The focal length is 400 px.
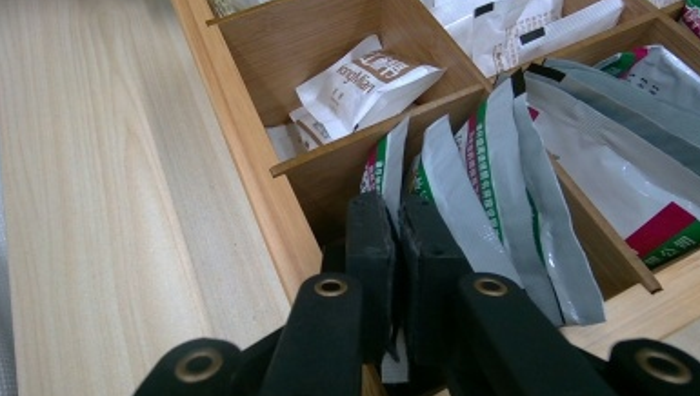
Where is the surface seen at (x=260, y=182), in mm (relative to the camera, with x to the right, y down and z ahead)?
(-25, -4, 110)

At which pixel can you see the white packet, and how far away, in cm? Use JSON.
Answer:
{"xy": [362, 80], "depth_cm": 15.1}

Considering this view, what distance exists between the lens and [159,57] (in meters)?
0.239

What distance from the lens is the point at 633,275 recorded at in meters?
0.095

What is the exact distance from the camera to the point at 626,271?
96mm

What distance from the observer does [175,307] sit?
16.9 cm

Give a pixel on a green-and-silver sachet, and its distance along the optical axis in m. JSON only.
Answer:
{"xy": [386, 166], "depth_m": 0.106}

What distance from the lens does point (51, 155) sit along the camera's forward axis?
8.23 inches

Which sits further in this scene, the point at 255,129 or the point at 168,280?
the point at 168,280

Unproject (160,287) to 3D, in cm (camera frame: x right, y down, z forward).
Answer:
(-8.3, 4.0, 17.4)

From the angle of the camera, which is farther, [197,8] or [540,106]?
[197,8]

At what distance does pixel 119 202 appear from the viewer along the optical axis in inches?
7.65

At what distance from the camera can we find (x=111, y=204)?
0.637 ft

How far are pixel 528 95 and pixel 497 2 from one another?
5.2 centimetres

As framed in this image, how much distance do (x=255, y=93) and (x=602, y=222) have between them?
0.465ft

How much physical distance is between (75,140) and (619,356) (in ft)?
0.822

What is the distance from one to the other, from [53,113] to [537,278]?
0.258 metres

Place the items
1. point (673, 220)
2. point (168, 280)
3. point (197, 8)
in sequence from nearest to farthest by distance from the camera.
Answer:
point (673, 220)
point (197, 8)
point (168, 280)

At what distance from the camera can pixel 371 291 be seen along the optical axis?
0.245 ft
